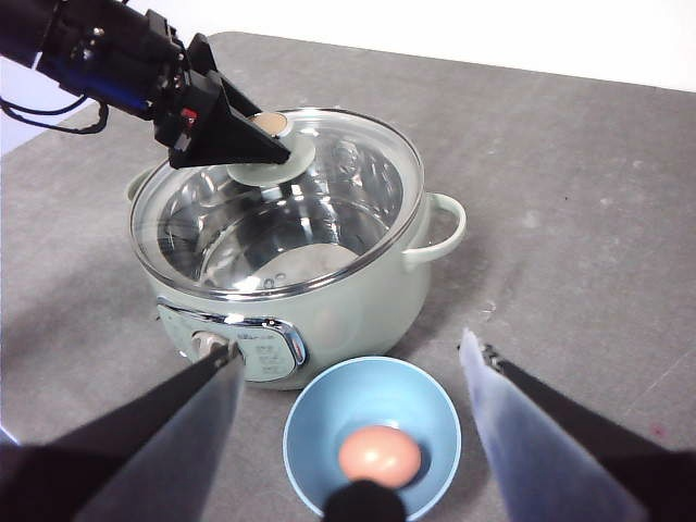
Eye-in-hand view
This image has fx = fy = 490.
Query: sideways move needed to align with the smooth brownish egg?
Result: Right by 1.7 cm.
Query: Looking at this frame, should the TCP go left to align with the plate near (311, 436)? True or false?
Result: True.
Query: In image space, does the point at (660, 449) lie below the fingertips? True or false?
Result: True.
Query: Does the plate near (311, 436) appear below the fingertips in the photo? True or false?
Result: True.
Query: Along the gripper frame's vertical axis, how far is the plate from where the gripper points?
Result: Down by 17.8 cm.
